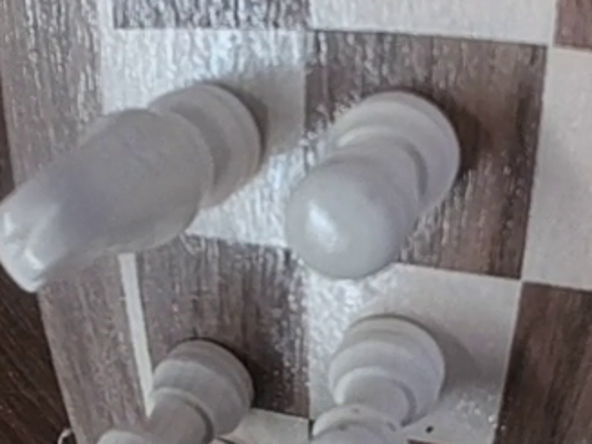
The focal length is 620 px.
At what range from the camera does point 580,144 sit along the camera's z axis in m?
0.067

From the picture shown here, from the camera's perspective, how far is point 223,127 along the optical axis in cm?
7.6

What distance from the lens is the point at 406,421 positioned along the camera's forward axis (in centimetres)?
7.7

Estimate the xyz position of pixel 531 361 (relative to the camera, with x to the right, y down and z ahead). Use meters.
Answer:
(0.032, 0.019, 0.079)

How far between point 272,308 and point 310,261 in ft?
0.123

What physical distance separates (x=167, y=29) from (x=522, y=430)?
3.04 inches

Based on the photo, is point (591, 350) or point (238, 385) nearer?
point (591, 350)

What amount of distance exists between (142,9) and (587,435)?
0.293 ft

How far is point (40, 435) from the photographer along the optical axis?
17.2 centimetres

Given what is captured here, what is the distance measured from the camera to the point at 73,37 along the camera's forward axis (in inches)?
3.43

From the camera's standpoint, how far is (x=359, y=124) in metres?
0.068

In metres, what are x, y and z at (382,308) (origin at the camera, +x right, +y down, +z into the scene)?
(0.012, 0.012, 0.085)

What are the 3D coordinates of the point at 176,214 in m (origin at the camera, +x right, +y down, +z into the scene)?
(-0.013, -0.001, 0.066)

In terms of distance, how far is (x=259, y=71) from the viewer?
3.10 inches

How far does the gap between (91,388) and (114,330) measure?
1.8 cm

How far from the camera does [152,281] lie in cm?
9.8

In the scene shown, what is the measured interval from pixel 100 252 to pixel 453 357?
0.052 metres

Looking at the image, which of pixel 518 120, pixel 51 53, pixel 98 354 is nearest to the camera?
pixel 518 120

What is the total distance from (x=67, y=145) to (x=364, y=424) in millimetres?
63

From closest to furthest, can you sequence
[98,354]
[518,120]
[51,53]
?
[518,120]
[51,53]
[98,354]

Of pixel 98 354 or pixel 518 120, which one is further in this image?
pixel 98 354

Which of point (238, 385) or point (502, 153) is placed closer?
point (502, 153)

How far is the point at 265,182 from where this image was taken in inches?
3.33
